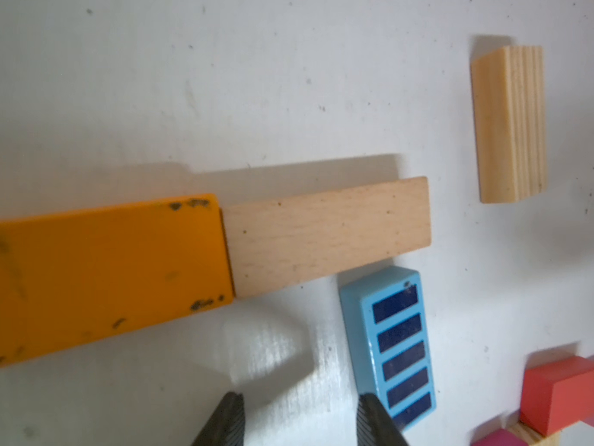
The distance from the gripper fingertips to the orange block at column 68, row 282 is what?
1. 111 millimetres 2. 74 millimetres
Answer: 2
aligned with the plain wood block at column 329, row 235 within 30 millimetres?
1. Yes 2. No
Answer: 2
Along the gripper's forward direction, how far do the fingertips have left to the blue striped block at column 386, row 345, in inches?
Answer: 0.6 inches
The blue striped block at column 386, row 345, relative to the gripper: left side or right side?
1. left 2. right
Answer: 2
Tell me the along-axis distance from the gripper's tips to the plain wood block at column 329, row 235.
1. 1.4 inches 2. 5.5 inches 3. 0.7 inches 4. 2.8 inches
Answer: 3
